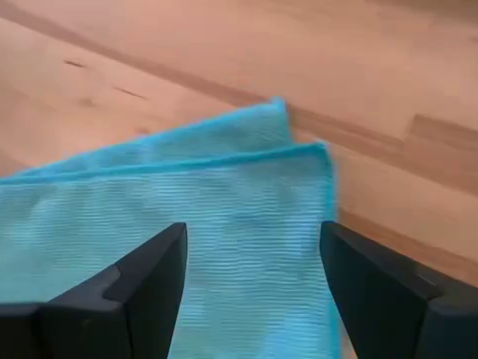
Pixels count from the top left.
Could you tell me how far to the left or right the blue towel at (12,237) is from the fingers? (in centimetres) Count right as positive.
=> -15.9
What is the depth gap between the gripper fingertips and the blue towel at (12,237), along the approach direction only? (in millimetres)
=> 100
